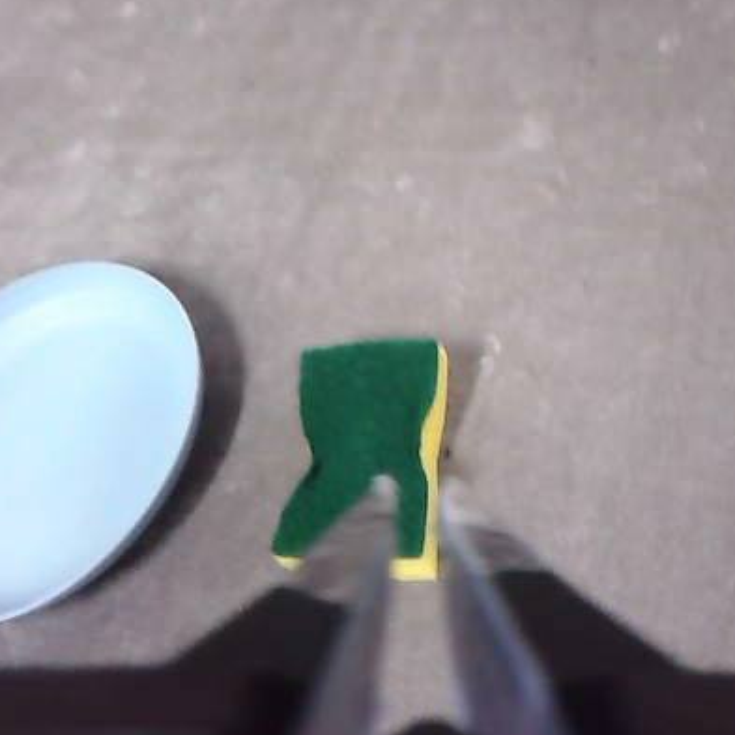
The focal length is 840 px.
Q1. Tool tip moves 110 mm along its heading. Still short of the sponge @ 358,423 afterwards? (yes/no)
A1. Yes

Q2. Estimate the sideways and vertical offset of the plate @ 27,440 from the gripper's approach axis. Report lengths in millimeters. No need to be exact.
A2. 212 mm to the left, 143 mm down

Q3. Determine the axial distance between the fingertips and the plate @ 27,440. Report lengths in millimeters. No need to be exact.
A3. 294 mm

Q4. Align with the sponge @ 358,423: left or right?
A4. Left

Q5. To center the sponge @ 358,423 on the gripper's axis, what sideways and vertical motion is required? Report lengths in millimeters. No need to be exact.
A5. 26 mm to the left, 92 mm down

